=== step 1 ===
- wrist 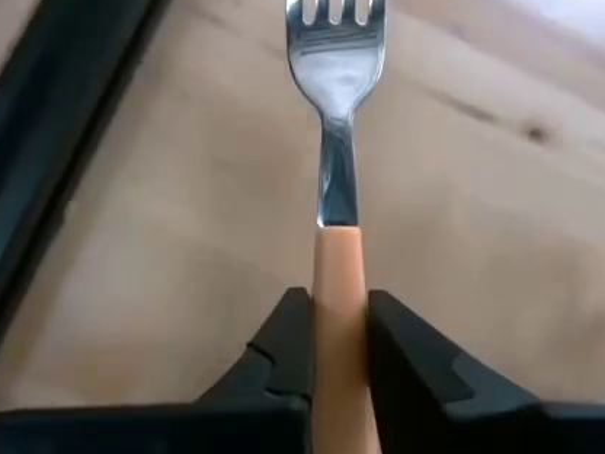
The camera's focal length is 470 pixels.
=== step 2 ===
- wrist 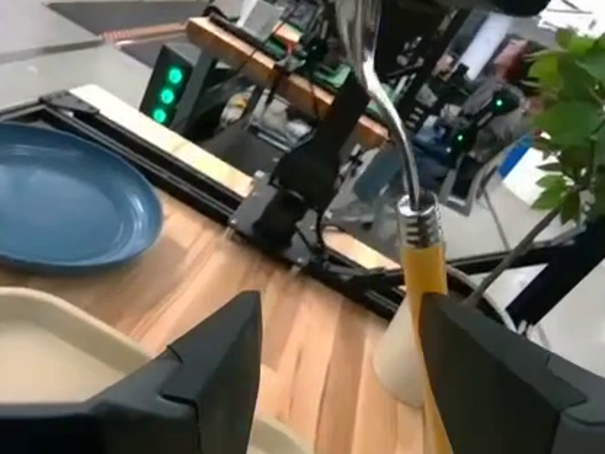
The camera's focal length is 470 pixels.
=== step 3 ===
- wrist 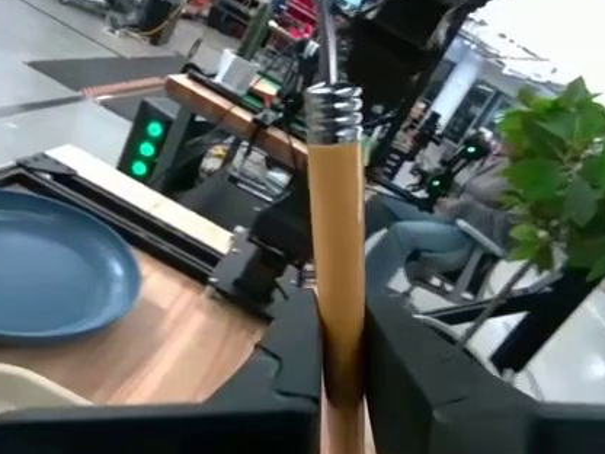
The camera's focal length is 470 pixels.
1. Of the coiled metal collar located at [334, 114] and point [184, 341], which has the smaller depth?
The coiled metal collar located at [334, 114].
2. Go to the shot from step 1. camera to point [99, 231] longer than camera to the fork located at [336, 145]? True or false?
True.
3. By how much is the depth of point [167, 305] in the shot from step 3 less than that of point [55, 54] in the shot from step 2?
93.5 inches.
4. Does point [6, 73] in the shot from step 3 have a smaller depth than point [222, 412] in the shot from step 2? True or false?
False.
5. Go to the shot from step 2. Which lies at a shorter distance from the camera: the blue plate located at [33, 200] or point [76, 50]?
The blue plate located at [33, 200].
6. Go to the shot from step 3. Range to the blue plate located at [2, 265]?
20.8 inches.
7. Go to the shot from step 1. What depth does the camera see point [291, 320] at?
3.4 inches.
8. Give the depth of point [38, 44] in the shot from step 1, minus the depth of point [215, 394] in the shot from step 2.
2.9 inches.
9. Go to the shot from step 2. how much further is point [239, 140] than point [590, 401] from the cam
96.3 inches.
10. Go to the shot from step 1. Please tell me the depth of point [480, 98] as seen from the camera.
7.0 inches.
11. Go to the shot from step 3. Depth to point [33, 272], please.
21.3 inches.
